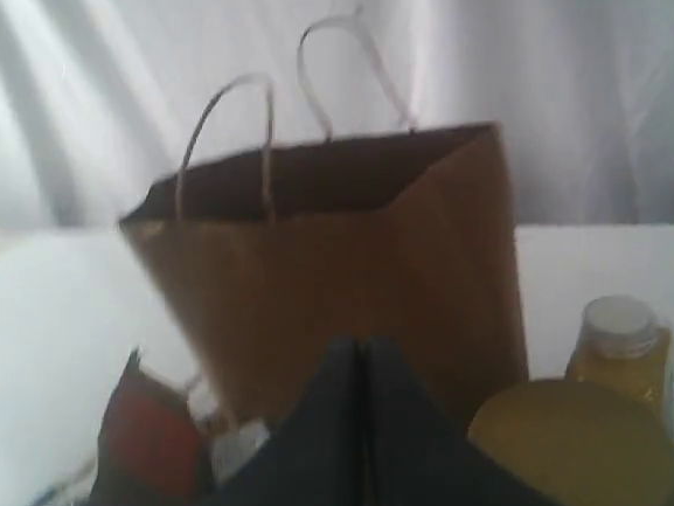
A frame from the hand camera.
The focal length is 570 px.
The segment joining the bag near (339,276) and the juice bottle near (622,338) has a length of 16.9cm.
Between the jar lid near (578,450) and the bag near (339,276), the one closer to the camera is the jar lid.
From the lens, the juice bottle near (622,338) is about 33.8cm away.
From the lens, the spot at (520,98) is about 76.2cm away.
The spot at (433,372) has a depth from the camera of 37.5cm.
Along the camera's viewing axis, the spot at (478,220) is 36.6cm out.
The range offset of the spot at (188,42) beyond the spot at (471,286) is 56.3cm.
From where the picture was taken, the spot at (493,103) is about 78.1cm away.
